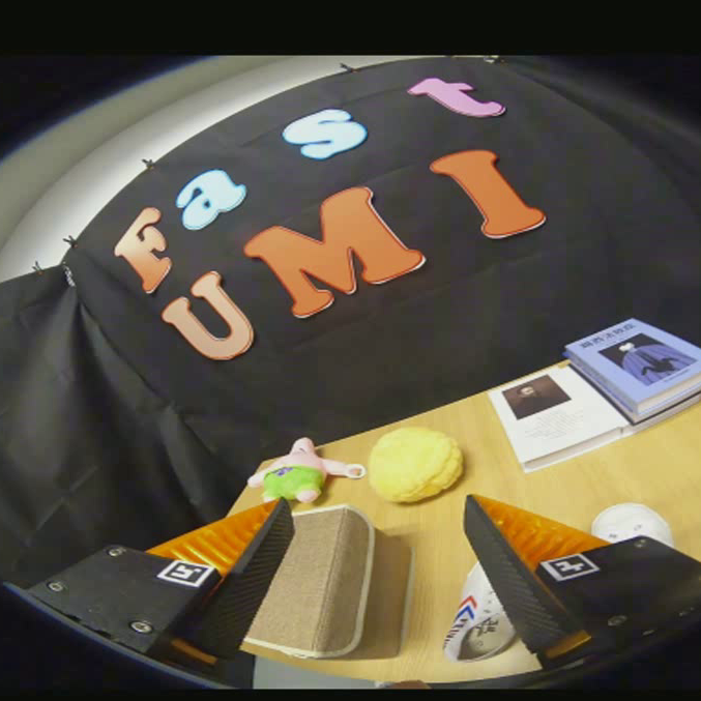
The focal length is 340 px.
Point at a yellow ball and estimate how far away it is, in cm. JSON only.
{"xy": [415, 462], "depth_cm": 48.6}
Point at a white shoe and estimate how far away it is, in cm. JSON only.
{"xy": [628, 521], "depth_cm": 26.7}
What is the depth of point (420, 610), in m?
0.327
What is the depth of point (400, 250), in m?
0.717
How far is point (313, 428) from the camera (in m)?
1.013
